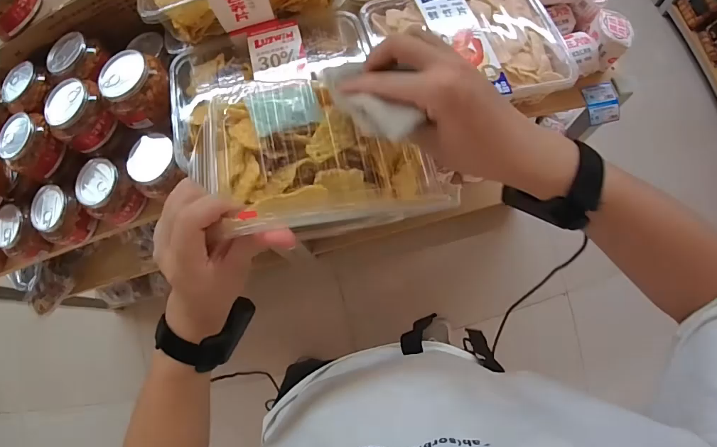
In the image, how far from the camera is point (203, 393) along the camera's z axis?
355 millimetres

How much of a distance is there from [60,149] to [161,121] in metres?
0.189

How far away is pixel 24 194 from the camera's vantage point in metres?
0.655

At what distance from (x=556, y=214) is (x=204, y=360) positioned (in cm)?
31.3

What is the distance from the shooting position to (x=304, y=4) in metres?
0.641

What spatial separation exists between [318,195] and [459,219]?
1106mm

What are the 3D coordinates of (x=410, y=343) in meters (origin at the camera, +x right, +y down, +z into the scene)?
(0.063, 0.141, 0.503)

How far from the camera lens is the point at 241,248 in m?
0.321

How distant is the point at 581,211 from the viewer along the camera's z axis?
29.6 cm

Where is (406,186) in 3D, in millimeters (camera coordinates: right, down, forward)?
(44, -34, 397)

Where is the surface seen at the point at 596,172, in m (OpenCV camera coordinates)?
(0.177, -0.040, 0.289)

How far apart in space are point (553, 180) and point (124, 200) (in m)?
0.616

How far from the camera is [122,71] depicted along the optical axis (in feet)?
1.828

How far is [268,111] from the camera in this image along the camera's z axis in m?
0.325

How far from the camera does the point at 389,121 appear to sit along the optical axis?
29.8cm

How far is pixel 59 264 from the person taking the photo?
40.20 inches
